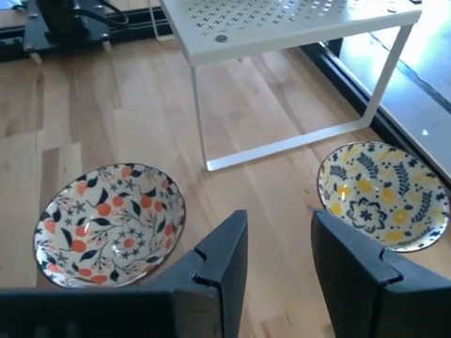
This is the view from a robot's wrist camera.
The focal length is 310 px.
How far apart are the jaw tips and the red-flowered mini bowl at x=109, y=228?
Options: 130 mm | 241 mm | 449 mm
Answer: 241 mm
L/R offset to the yellow-flowered bowl at x=381, y=191 from the tips?
Options: left 125 mm | right 125 mm
Answer: right 125 mm
Quick check: fingertips to the yellow-flowered bowl at x=381, y=191, along the approach axis, how far?
Options: 201 mm | 105 mm
Answer: 201 mm
